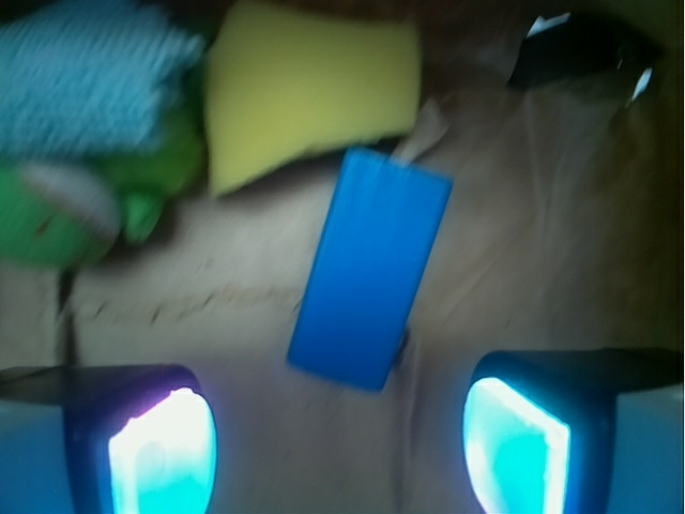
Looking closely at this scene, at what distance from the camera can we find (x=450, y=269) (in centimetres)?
11.8

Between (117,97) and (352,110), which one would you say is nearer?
(117,97)

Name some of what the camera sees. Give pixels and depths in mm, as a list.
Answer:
- yellow sponge (309,91): 86 mm
- bag (523,246): 117 mm
- blue block (370,269): 97 mm

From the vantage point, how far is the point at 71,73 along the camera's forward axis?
0.199 ft

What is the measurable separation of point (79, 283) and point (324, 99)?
92 millimetres

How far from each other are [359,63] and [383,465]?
123 mm

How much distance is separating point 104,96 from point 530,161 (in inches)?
4.78

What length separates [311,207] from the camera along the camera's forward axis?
115 mm

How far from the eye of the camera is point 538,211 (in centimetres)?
11.6

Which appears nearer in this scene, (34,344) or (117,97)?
(117,97)

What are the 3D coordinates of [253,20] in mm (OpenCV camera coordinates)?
(-17, -58, 82)

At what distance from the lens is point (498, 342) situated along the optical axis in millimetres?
119

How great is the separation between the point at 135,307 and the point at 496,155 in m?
0.127

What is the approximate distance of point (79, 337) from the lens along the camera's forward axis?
10.6 cm

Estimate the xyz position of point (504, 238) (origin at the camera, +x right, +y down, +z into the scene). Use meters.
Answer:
(0.060, -0.008, 0.117)

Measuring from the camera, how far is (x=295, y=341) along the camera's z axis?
0.099 meters

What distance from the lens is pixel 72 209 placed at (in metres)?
0.076
